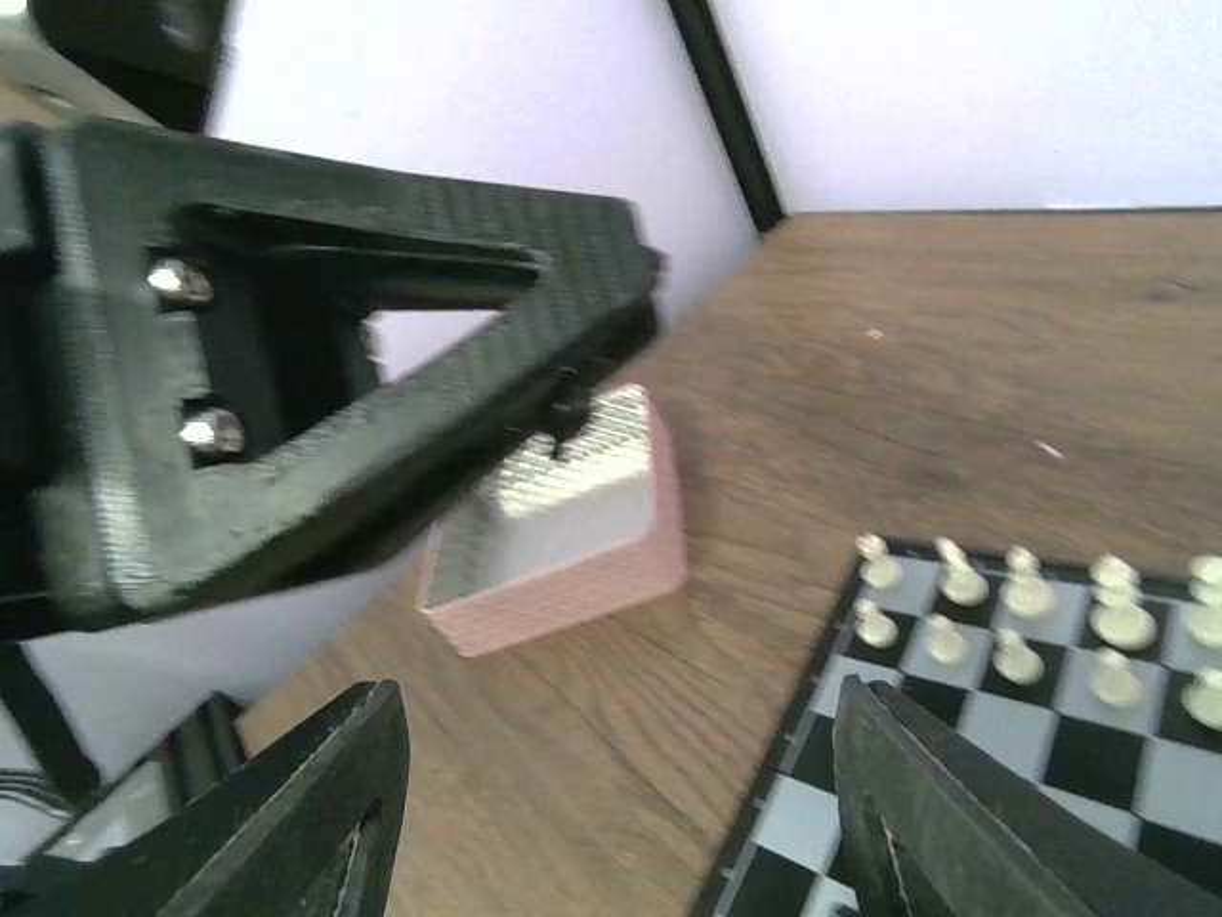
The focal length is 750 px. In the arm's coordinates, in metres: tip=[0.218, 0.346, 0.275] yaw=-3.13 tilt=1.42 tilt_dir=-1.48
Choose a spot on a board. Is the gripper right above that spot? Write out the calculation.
Board: pixel (1135, 772)
Spot straight below the gripper: below the picture
Gap right in the picture ≈ 0.095 m
Gap up in the picture ≈ 0.101 m
Picture right, in the arm's axes = (cos(yaw), sin(yaw)) = (cos(-3.13), sin(-3.13)) = (-1.000, -0.012)
Picture up, in the arm's axes = (-sin(yaw), cos(yaw)) = (0.012, -1.000)
Move = gap right · picture right + gap up · picture up = 0.095 · (-1.000, -0.012) + 0.101 · (0.012, -1.000) = (-0.094, -0.102) m
Target = tip + move = (0.218, 0.346) + (-0.094, -0.102) = (0.124, 0.244) m
Distance to move = √((-0.094)² + (-0.102)²) = 0.139 m
Lined up (within 0.02 m)? 0.139 ≥ 0.02, so no
